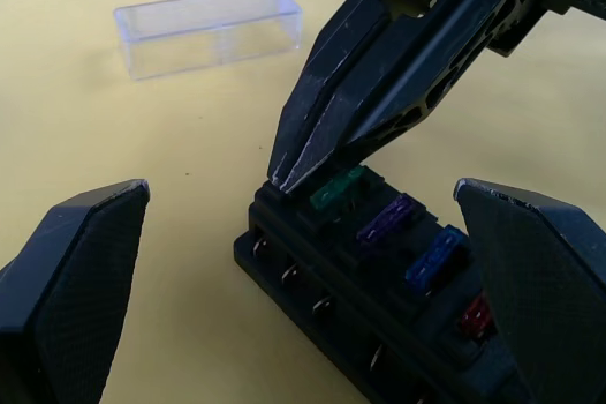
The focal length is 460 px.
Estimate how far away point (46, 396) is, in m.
0.060
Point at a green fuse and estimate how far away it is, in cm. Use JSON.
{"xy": [334, 188], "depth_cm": 12.5}
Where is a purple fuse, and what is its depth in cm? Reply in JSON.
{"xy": [403, 206], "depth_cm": 12.3}
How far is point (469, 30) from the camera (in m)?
0.103
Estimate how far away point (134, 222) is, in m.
0.092
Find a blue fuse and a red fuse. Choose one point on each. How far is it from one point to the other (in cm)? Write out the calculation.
Blue fuse: pixel (422, 274), depth ≈ 11.4 cm
Red fuse: pixel (475, 323), depth ≈ 10.6 cm
Offset across the image ≈ 1.4 cm
Depth offset = 11.4 - 10.6 = 0.8 cm
Straight-line distance = sqrt(offset across the image^2 + depth offset^2) = sqrt(1.4^2 + 0.8^2) = 1.6 cm
